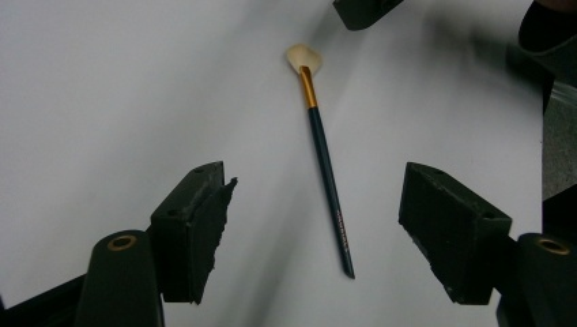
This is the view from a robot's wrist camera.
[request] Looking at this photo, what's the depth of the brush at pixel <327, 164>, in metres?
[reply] 0.188 m.
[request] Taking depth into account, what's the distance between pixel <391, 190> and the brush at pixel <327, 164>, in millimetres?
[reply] They're about 45 mm apart.
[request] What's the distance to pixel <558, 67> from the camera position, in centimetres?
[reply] Its depth is about 20.2 cm.
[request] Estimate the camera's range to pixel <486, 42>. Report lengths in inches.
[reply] 10.2 in, roughly.
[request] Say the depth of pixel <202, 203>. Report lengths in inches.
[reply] Pixel <202, 203> sits about 3.1 in away.
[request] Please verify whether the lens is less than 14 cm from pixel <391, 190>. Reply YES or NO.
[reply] NO
